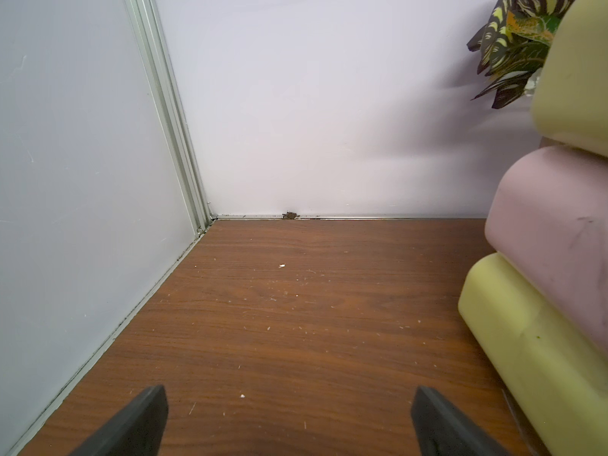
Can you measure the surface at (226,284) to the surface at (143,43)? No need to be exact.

approximately 35 centimetres

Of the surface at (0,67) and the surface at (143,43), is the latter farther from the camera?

yes

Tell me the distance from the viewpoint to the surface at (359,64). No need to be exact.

approximately 40 centimetres

